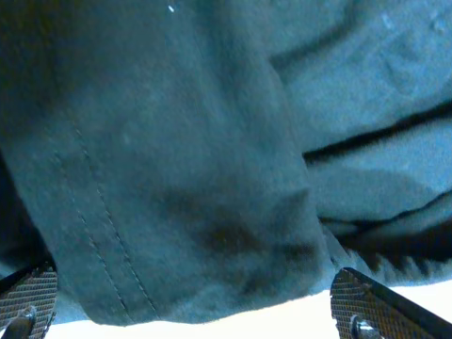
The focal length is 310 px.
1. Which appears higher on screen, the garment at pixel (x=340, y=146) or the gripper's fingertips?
The garment at pixel (x=340, y=146).
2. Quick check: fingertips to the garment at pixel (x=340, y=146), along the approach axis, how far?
Approximately 3.2 inches.
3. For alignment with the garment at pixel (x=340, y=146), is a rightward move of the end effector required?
Yes.
